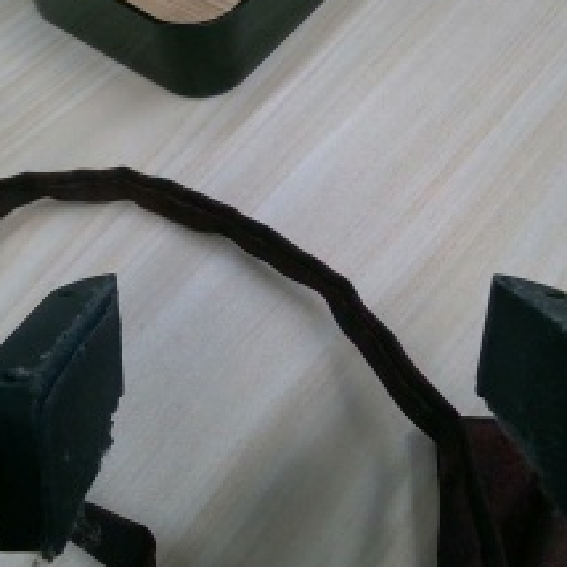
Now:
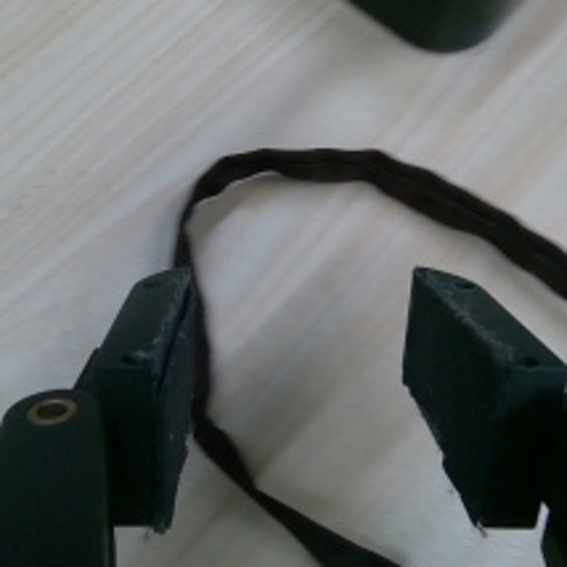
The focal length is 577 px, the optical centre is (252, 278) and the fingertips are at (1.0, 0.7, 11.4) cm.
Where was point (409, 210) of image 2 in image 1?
[165, 220]
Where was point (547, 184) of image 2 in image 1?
[284, 190]
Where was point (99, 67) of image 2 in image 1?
out of view
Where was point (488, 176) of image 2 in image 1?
[236, 187]
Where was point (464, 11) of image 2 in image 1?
[206, 60]
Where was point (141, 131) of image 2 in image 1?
out of view
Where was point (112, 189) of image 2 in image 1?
out of view
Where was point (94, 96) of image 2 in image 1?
out of view
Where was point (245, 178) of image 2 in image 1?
[25, 205]
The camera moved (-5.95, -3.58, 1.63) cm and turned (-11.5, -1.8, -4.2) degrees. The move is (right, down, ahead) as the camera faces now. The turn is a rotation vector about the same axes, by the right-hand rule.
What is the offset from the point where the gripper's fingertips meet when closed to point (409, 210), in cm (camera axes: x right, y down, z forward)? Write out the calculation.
In image 1: (165, 220)
Lens distortion: small
With the camera's turn undone = (165, 220) rotated by (11.5, 1.8, 4.2) degrees = (189, 94)
Shift in x = 189 − 409 = -220 px
Pixels from centre = 189 − 252 = -63 px
Depth = (focal length × move right − pixels from centre × move ahead) / shift = (577 × (-5.95) − (-63) × 1.63) / (-220) = (-3433.15 − (-102.69)) / (-220) = -3330.46 / (-220) = 15.1 cm
Right of the camera = (x − centre x) × depth / focal length = (409 − 252) × 15.1 / 577 = 4.1 cm
Down from the camera = (y − centre y) × depth / focal length = (210 − 278) × 15.1 / 577 = -1.8 cm
Offset = (right, down, depth) − fingertips = (4.1, -1.8, 15.1) − (1.0, 0.7, 11.4) = (3.1, -2.5, 3.7) cm
Between the fingers? no
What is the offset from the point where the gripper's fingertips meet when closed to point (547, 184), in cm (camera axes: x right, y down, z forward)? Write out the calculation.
In image 1: (284, 190)
Lens distortion: small
With the camera's turn undone = (284, 190) rotated by (11.5, 1.8, 4.2) degrees = (316, 69)
Shift in x = 316 − 547 = -231 px
Pixels from centre = 316 − 252 = 64 px
Depth = (focal length × move right − pixels from centre × move ahead) / shift = (577 × (-5.95) − 64 × 1.63) / (-231) = (-3433.15 − 104.32) / (-231) = -3537.47 / (-231) = 15.3 cm
Right of the camera = (x − centre x) × depth / focal length = (547 − 252) × 15.3 / 577 = 7.8 cm
Down from the camera = (y − centre y) × depth / focal length = (184 − 278) × 15.3 / 577 = -2.5 cm
Offset = (right, down, depth) − fingertips = (7.8, -2.5, 15.3) − (1.0, 0.7, 11.4) = (6.8, -3.2, 3.9) cm
Between the fingers? no
